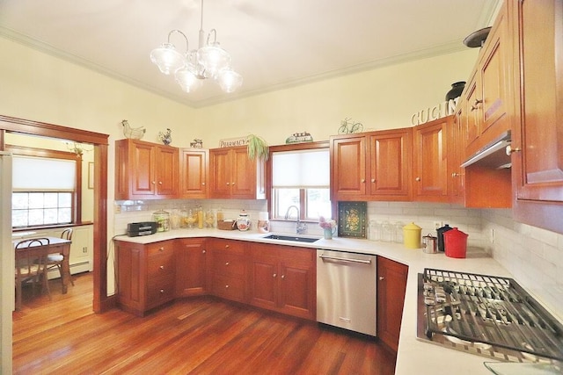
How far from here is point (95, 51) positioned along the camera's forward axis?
277 centimetres

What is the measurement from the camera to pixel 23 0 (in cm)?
204

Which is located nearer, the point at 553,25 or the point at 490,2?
the point at 553,25

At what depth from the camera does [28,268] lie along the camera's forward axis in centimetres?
347

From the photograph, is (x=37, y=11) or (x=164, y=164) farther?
(x=164, y=164)

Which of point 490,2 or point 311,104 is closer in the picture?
point 490,2

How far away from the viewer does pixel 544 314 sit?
1.14 metres

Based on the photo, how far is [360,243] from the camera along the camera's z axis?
9.21 feet

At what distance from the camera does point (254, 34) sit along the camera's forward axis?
2463 millimetres

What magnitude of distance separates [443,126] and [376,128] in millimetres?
908

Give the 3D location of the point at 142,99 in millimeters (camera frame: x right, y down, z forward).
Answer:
(-2038, -1286, 3662)

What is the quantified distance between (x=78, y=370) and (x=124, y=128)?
2704 mm

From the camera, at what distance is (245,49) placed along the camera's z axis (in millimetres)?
2740

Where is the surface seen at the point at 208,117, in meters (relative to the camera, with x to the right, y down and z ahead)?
(-1.26, -1.23, 4.36)

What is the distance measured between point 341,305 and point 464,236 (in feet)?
4.33

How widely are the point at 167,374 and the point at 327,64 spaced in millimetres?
3544

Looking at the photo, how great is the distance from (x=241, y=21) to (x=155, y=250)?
8.95 feet

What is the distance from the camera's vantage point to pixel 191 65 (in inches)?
83.2

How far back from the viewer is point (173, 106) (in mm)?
4125

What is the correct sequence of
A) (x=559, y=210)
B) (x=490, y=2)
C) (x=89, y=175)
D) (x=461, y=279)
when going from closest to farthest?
(x=559, y=210) < (x=461, y=279) < (x=490, y=2) < (x=89, y=175)

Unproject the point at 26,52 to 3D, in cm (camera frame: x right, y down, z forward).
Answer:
(-263, -140, 259)

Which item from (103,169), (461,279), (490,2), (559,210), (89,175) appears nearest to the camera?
(559,210)

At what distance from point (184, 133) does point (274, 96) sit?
5.62 feet
